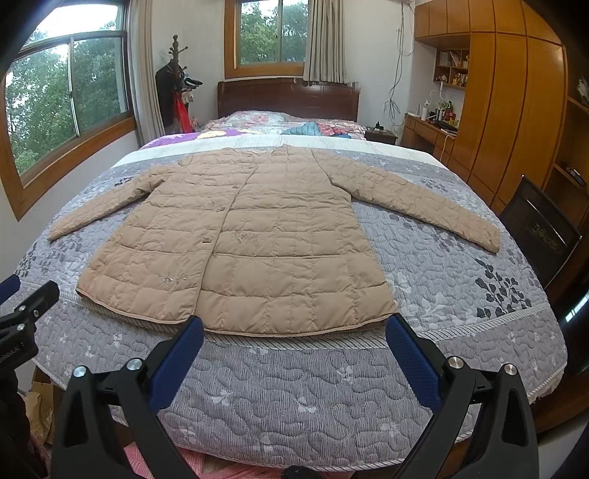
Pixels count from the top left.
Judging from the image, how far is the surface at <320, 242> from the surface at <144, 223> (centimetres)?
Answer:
about 33.5 cm
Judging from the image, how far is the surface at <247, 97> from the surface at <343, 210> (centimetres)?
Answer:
about 302.8 cm
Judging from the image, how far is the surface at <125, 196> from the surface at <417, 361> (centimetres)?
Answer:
about 65.5 cm
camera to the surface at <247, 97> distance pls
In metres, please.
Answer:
about 2.534 m
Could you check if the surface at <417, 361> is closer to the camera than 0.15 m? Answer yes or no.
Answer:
yes
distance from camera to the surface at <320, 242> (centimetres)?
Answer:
about 35.3 cm
